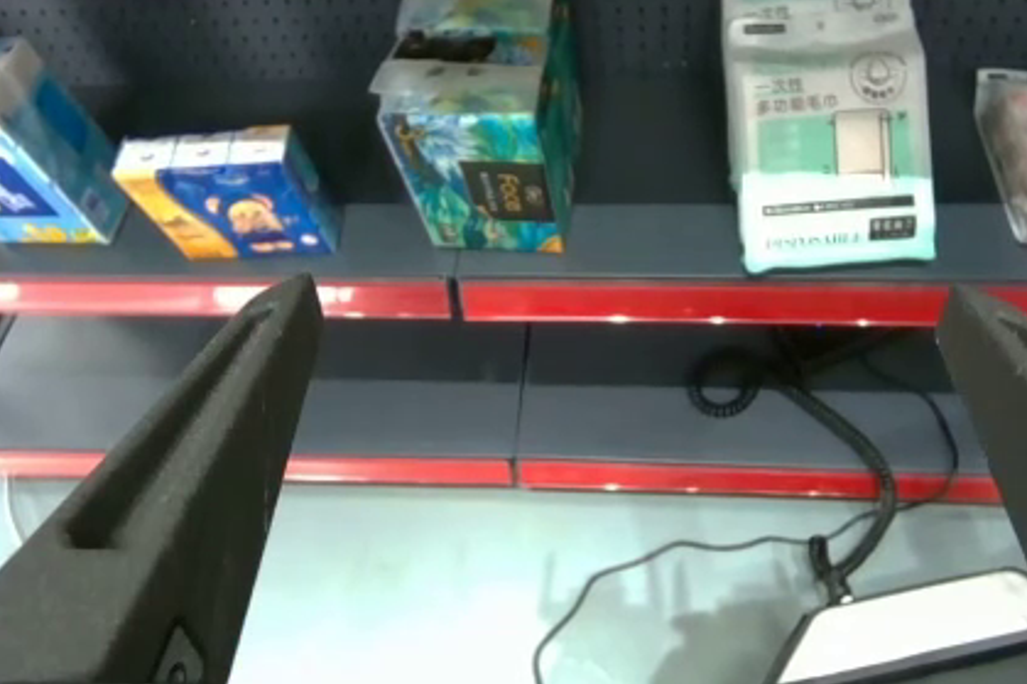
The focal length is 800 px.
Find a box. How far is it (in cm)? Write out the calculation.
Position in the image: (224, 185)
Opposite edges: (137, 198), (320, 188)
Apparent size = sqrt((320 - 137)^2 + (198 - 188)^2) = 183 px
Real size ≈ 16.0 cm
Depth = focal length * real size / apparent size = 800 * 16.0 / 183 = 69.9 cm
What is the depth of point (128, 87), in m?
0.939
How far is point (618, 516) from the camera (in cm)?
116.9
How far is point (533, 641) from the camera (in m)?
1.108
